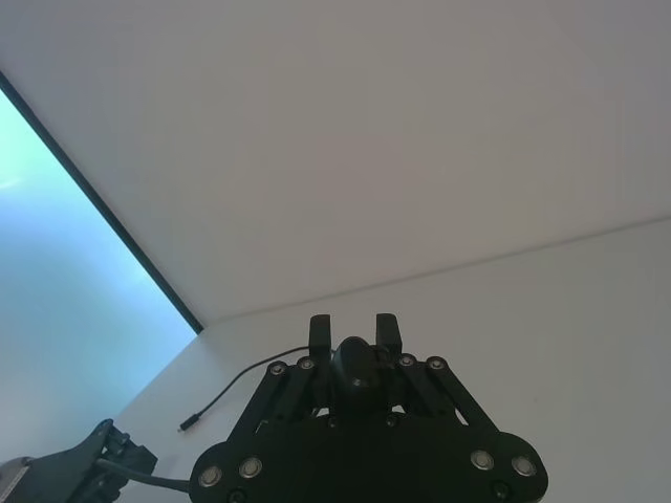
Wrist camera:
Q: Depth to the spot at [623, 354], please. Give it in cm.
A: roughly 34.8 cm
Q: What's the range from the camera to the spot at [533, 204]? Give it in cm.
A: roughly 57.3 cm
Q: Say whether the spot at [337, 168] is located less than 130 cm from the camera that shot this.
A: yes
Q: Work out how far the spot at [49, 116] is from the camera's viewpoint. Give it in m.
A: roughly 0.925 m
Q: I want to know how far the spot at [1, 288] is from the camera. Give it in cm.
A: roughly 91.0 cm
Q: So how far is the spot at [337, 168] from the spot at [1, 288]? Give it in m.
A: roughly 0.815 m
